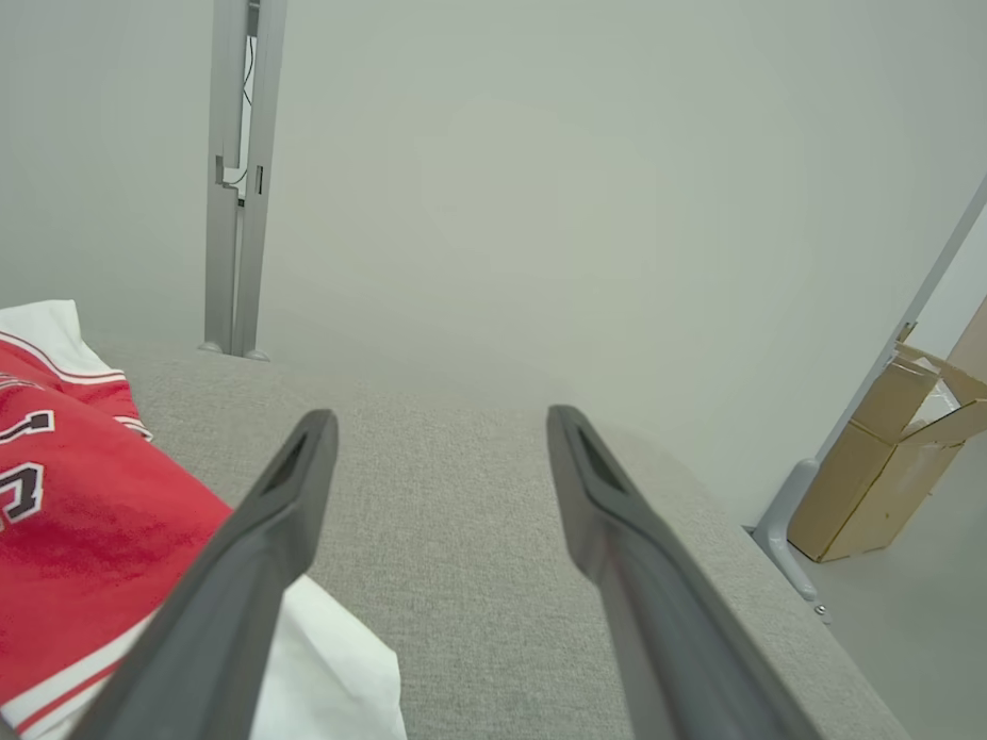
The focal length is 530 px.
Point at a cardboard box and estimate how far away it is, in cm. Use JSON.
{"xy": [883, 466], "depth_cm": 92.4}
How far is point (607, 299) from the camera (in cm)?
77.4
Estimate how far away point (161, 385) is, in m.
0.399
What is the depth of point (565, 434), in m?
0.096
